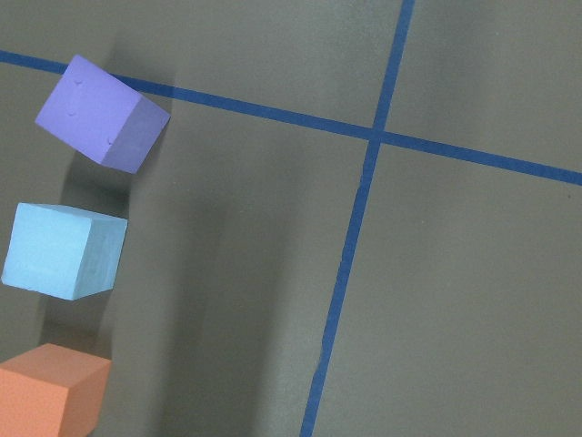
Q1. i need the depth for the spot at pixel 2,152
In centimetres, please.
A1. 37.5 centimetres.

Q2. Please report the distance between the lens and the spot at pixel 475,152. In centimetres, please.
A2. 34.9 centimetres.

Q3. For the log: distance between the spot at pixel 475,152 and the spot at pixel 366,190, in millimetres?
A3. 95 millimetres.

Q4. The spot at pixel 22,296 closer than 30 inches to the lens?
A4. Yes.

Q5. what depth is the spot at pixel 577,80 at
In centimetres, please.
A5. 34.5 centimetres.

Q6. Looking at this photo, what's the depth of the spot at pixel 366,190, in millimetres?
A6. 354 millimetres.

